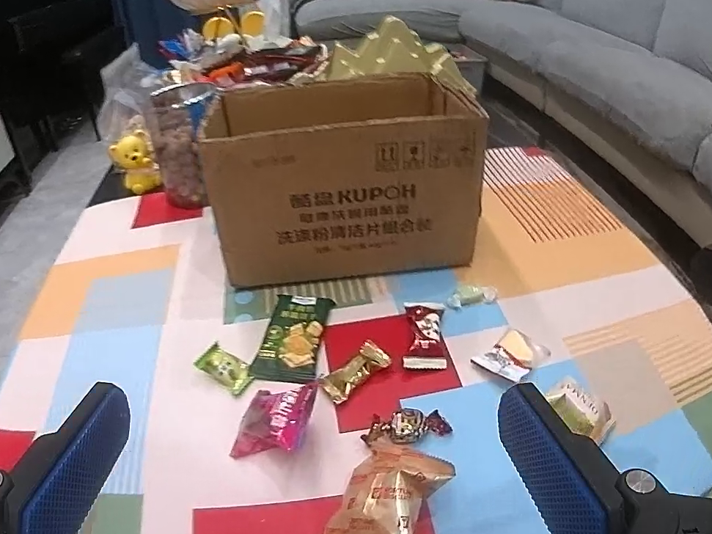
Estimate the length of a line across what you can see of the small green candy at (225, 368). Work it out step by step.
Actual span ≈ 4.3 cm
Edge pixels: (203, 352), (248, 385)
Span in the image = √((248 − 203)² + (385 − 352)²) = 56 px
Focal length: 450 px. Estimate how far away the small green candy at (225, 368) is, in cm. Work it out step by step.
Depth = focal length × actual span ÷ span in the image = 450 × 4.3 ÷ 56 = 34.6 cm
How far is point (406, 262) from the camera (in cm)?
40.6
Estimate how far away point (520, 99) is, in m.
1.685
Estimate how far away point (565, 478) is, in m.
0.073
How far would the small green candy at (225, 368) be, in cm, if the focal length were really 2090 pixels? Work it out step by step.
Depth = focal length × actual span ÷ span in the image = 2090 × 4.3 ÷ 56 = 160.5 cm
